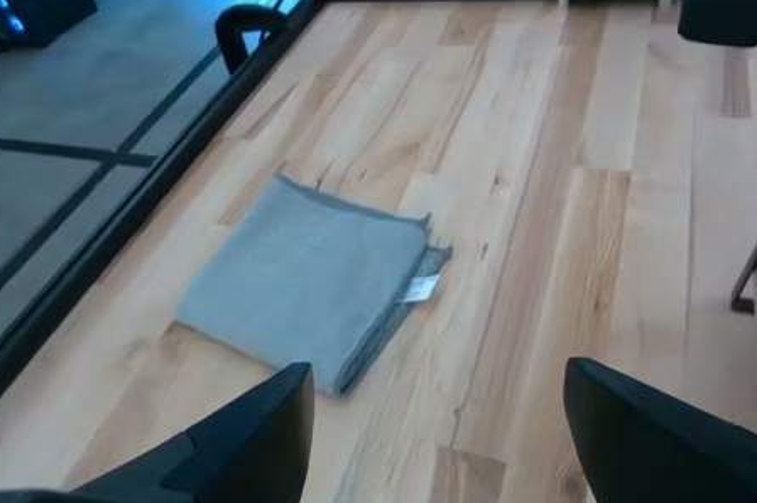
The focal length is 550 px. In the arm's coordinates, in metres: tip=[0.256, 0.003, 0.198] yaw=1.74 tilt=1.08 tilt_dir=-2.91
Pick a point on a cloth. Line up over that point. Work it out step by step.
Cloth: pixel (304, 282)
Going straight down, the gripper lands: below the picture
Error right in the picture ≈ -0.094 m
Error up in the picture ≈ 0.214 m
Picture right, in the arm's axes = (cos(yaw), sin(yaw)) = (cos(1.74), sin(1.74)) = (-0.168, 0.986)
Picture up, in the arm's axes = (-sin(yaw), cos(yaw)) = (-0.986, -0.168)
Move = error right × picture right + error up × picture up = -0.094 × (-0.168, 0.986) + 0.214 × (-0.986, -0.168) = (-0.195, -0.129) m
Target = tip + move = (0.256, 0.003) + (-0.195, -0.129) = (0.061, -0.126) m
Length of the move = √((-0.195)² + (-0.129)²) = 0.234 m
Lined up before the move (within 0.02 m)? 0.234 ≥ 0.02, so no
